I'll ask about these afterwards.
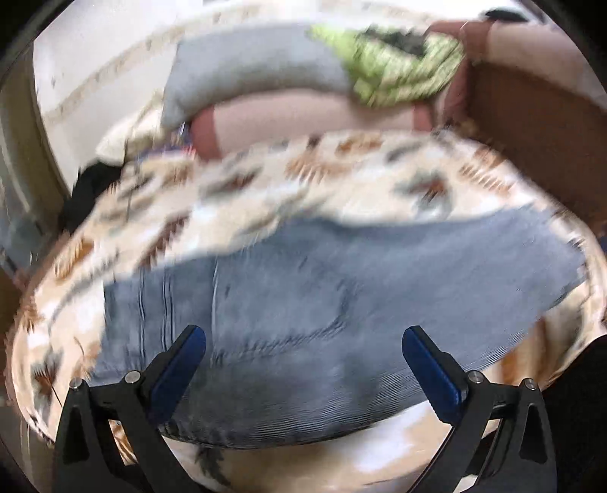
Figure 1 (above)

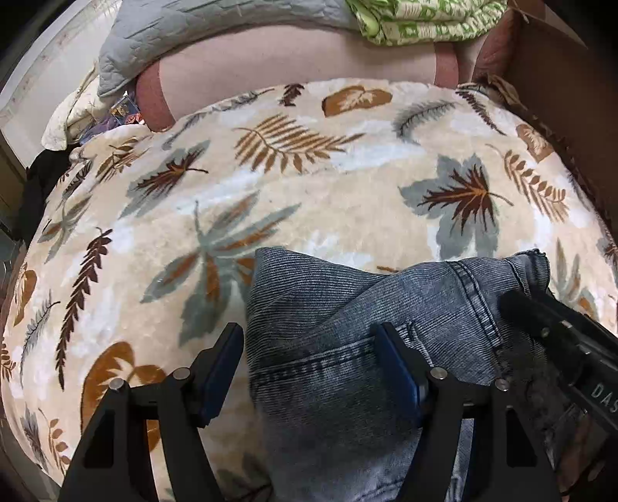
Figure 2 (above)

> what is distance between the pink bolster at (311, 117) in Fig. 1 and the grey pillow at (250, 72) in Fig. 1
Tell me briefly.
Around 235mm, point to point.
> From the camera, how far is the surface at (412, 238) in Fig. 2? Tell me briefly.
Depth: 193mm.
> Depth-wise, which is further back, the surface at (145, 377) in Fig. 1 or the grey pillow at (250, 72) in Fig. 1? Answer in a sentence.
That would be the grey pillow at (250, 72) in Fig. 1.
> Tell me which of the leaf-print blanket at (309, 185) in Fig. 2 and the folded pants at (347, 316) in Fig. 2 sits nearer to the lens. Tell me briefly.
Should be the folded pants.
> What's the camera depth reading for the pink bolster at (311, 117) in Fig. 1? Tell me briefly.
Roughly 596mm from the viewpoint.
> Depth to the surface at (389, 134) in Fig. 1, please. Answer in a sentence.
The camera is 610mm from the surface at (389, 134) in Fig. 1.
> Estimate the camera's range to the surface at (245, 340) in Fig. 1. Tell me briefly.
About 168mm.
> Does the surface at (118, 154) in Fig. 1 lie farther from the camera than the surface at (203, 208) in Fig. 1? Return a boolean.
True
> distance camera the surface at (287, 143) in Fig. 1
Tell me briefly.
607mm from the camera.
